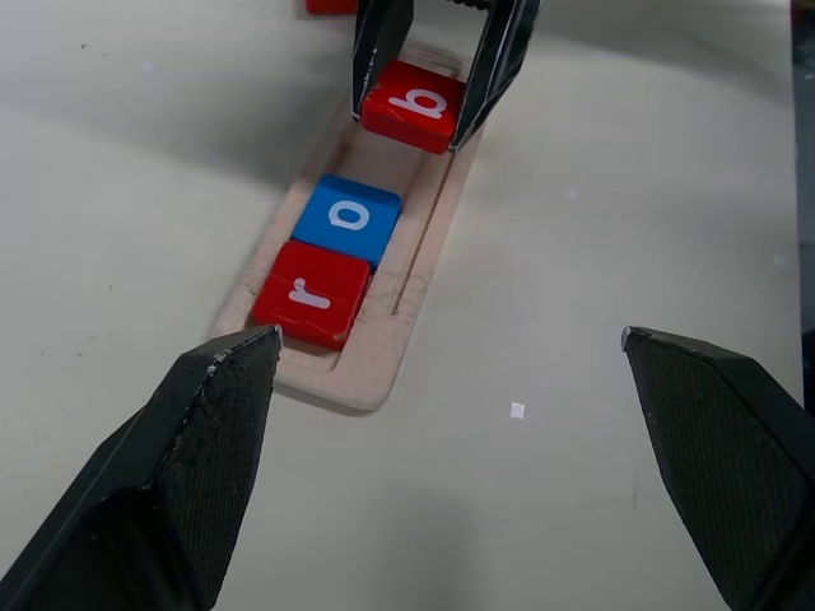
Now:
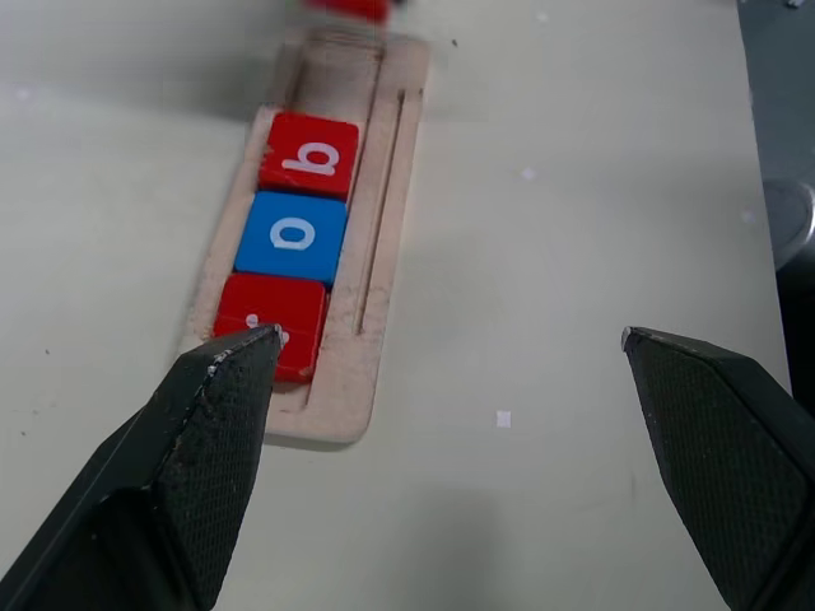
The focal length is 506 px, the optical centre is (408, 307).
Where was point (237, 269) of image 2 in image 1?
[294, 237]
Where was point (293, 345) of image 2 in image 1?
[331, 311]
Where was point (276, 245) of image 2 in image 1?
[333, 222]
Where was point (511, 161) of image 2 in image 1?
[560, 185]
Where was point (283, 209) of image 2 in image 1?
[343, 194]
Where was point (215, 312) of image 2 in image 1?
[268, 272]
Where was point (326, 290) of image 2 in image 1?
[370, 270]
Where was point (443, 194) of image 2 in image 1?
[492, 205]
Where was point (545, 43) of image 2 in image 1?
[609, 87]
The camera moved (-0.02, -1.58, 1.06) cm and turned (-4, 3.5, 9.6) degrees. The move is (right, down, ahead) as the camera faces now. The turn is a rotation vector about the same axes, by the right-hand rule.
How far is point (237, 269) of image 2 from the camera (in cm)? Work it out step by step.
In image 1: (294, 237)
Lens distortion: small
Corrected for the turn = (294, 237) rotated by (4, -3.5, -9.6) degrees = (246, 223)
Shift in y = 223 − 269 = -46 px
Pixels from centre = 223 − 307 = -84 px
Depth = (focal length × move down − pixels from centre × move ahead) ÷ shift = (506 × (-1.58) − (-84) × 1.06) ÷ (-46) = (-799.48 − (-89.04)) ÷ (-46) = -710.44 ÷ (-46) = 15.4 cm
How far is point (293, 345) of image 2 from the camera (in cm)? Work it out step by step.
In image 1: (331, 311)
Lens distortion: small
Corrected for the turn = (331, 311) rotated by (4, -3.5, -9.6) degrees = (298, 291)
Shift in y = 291 − 345 = -54 px
Pixels from centre = 291 − 307 = -16 px
Depth = (focal length × move down − pixels from centre × move ahead) ÷ shift = (506 × (-1.58) − (-16) × 1.06) ÷ (-54) = (-799.48 − (-16.96)) ÷ (-54) = -782.52 ÷ (-54) = 14.5 cm
